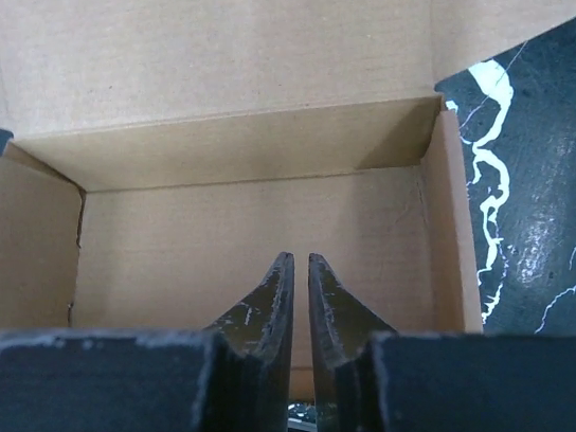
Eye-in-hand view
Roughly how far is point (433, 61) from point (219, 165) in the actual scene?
10.2 cm.
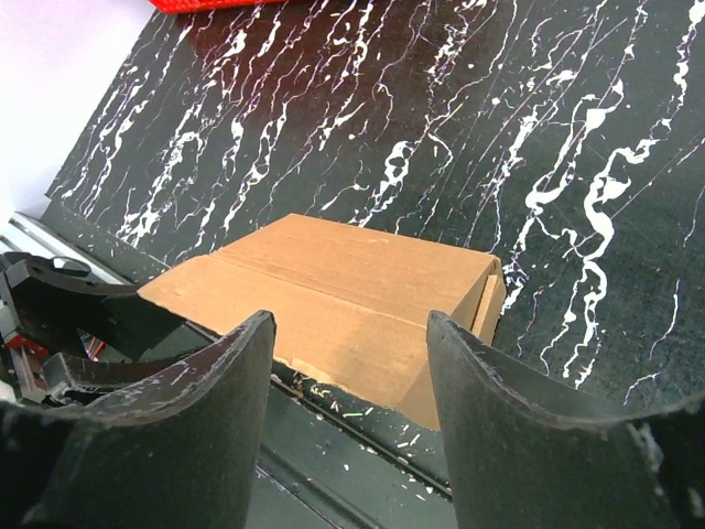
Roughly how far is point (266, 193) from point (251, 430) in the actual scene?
35.8 cm.
